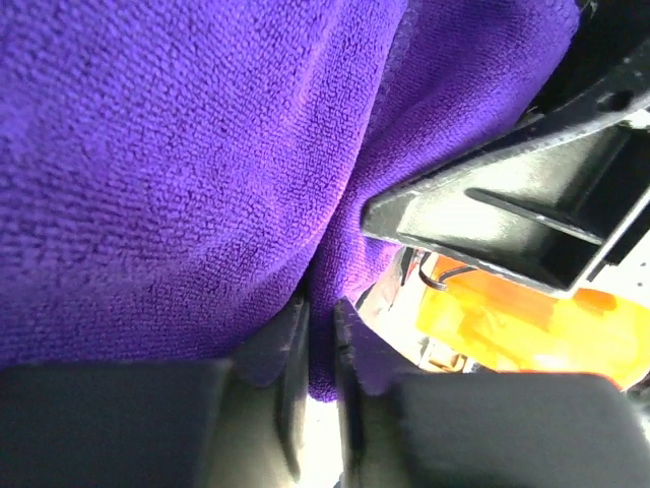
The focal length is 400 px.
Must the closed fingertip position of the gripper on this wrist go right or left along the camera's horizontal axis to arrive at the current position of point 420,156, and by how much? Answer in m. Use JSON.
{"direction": "right", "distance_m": 0.032}

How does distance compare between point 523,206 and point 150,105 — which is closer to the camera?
point 150,105

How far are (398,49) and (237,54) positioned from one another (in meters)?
0.075

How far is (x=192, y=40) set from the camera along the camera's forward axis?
64 mm

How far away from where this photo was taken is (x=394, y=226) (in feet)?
0.429

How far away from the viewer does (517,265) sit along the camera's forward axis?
0.477ft

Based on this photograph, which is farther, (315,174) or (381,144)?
(381,144)

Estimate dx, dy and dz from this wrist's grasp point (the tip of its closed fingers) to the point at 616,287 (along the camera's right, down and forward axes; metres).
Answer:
(0.262, 0.016, 0.201)

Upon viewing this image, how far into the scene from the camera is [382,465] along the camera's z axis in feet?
0.175

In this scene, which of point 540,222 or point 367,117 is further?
point 540,222

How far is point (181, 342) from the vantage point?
3.74 inches

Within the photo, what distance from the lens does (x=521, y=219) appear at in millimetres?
138

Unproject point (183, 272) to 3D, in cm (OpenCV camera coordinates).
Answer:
(-3.1, 0.5, 8.5)

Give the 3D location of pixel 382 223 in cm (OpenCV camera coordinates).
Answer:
(1.8, -0.8, 12.9)

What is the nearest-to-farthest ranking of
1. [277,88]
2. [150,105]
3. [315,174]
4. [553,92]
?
[150,105] < [277,88] < [315,174] < [553,92]

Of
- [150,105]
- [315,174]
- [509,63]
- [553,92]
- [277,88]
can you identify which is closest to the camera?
[150,105]

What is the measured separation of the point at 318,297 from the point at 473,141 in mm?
72

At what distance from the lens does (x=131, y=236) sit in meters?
0.069

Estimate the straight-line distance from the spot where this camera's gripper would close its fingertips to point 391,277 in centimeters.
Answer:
21.5

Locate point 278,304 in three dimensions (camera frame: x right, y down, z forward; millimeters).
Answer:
(-14, 17, 118)

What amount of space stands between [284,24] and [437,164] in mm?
70

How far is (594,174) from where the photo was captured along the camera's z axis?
132mm

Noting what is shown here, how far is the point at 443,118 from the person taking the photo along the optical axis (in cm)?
12.5

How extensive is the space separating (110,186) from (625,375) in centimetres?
71.5

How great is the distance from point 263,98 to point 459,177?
7.0 centimetres

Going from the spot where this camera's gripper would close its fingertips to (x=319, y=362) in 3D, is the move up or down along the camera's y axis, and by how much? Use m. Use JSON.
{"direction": "down", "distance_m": 0.019}

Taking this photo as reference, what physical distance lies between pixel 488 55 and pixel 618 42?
0.054 meters
